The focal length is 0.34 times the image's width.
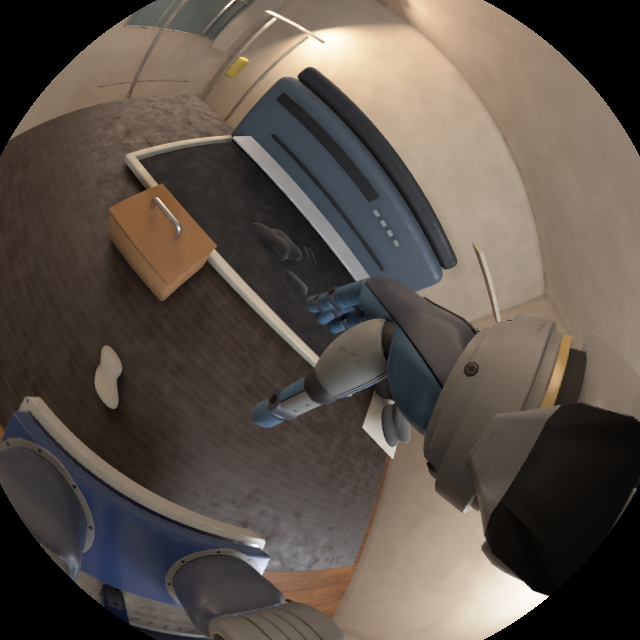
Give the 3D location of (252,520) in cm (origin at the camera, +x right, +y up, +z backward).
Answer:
(-17.2, -51.1, -36.4)

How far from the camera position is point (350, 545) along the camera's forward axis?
516 millimetres

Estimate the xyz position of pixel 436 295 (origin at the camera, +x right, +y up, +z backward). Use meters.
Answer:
(1.617, 0.340, -2.698)

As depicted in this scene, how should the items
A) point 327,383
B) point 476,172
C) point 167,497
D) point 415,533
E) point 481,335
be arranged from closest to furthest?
point 481,335
point 327,383
point 167,497
point 415,533
point 476,172

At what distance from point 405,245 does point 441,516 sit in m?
2.376

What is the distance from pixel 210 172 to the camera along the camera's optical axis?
1.890 ft

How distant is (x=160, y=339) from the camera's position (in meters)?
0.384

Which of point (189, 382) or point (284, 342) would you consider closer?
point (189, 382)

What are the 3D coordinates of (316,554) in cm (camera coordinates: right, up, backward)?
(-1.2, -78.4, -41.7)

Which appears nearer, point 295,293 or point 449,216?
point 295,293

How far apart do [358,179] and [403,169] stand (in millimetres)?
184

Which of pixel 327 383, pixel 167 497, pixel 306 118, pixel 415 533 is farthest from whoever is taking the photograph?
pixel 415 533

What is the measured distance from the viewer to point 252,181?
0.726 meters

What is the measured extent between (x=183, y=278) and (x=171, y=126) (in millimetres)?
774

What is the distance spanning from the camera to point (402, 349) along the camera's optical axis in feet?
0.221

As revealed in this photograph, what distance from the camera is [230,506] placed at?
34.9 cm

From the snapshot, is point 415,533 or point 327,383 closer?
point 327,383

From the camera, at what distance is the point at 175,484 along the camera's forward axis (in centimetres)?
29.0

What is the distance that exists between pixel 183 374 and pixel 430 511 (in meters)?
2.439

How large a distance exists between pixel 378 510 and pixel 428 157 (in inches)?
150.56

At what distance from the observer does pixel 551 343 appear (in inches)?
1.18

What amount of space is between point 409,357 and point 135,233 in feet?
1.646

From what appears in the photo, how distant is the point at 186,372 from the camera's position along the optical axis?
40.9cm
